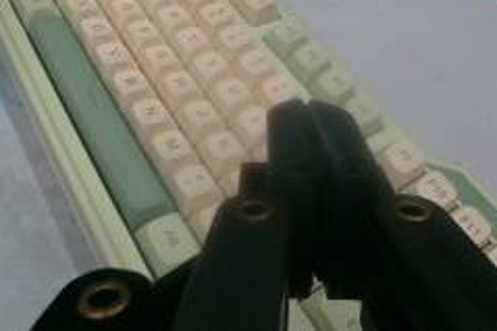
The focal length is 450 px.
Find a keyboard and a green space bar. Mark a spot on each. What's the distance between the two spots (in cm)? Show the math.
Keyboard: pixel (159, 48), depth ≈ 21.3 cm
Green space bar: pixel (140, 196), depth ≈ 16.5 cm
Difference in the image plane ≈ 6.2 cm
Depth difference = 21.3 - 16.5 = 4.8 cm
Distance = √(difference in the image plane² + depth difference²) = √(6.2² + 4.8²) = 7.8 cm
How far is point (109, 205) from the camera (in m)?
0.168
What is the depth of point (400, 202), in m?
0.076
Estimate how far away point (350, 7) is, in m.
0.331
